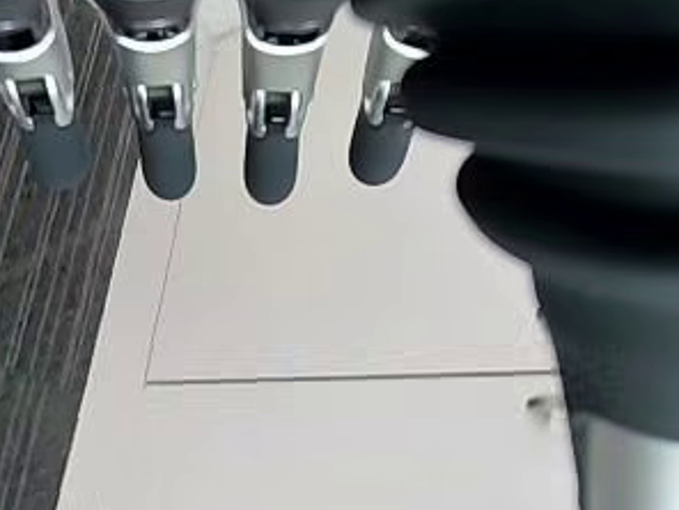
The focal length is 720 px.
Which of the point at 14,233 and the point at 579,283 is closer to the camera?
the point at 579,283

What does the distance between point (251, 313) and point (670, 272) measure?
0.595 metres

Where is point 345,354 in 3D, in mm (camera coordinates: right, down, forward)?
(3, 80, 560)

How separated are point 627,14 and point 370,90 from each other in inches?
4.05

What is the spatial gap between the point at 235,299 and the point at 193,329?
0.176 ft

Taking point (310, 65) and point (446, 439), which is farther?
point (446, 439)

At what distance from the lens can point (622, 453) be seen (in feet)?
0.211

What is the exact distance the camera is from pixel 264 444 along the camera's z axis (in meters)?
0.563

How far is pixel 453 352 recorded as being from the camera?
0.509 metres

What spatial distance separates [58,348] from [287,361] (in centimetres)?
26.4

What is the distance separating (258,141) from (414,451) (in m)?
0.375

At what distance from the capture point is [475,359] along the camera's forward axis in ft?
1.632

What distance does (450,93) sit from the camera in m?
0.061

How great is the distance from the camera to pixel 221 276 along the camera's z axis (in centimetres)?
67.9

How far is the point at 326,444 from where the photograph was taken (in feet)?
1.747

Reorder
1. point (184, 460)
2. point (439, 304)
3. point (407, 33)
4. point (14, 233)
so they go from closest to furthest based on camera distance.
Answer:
point (407, 33)
point (439, 304)
point (184, 460)
point (14, 233)

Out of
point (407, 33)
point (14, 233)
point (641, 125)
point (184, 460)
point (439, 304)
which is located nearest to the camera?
point (641, 125)

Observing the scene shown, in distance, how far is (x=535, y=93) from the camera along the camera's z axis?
0.180 feet

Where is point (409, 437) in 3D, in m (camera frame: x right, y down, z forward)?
(0.048, 0.130, 0.498)

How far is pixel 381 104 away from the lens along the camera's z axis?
14.9 cm

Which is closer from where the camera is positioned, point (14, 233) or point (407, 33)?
point (407, 33)

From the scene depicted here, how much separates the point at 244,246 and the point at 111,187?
0.675ft

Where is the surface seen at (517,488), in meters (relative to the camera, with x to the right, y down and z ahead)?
(0.110, 0.147, 0.444)
